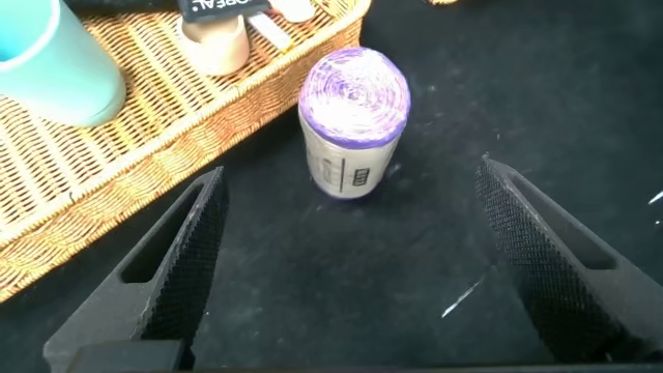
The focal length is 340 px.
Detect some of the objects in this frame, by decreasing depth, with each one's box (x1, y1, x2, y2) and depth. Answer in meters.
1. wicker basket tray: [0, 0, 370, 302], 0.277 m
2. light blue cup: [0, 0, 126, 126], 0.216 m
3. purple trash bag roll: [298, 48, 410, 199], 0.188 m

